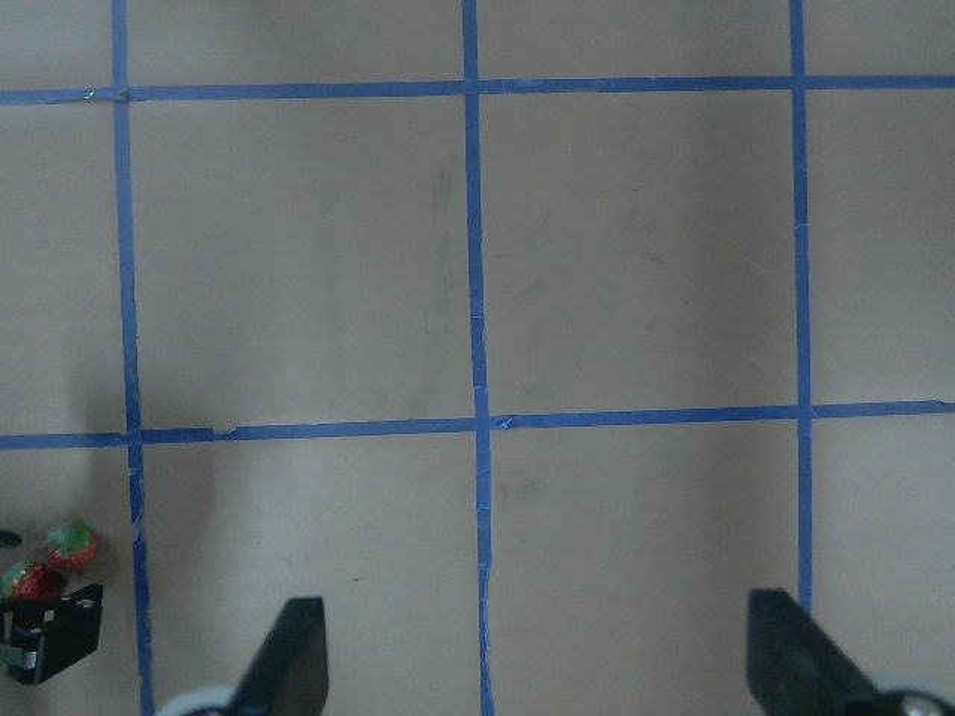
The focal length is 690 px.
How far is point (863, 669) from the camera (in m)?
0.517
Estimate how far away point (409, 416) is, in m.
0.494
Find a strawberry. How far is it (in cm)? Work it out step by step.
Location: (70, 543)
Endpoints: (73, 521), (73, 572)
Size in the image = 572 − 521 = 51 px
Physical size ≈ 3.3 cm
Distance from the camera = focal length × physical size / size in the image = 690 × 3.3 / 51 = 44.6 cm
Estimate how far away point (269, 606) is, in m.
0.494
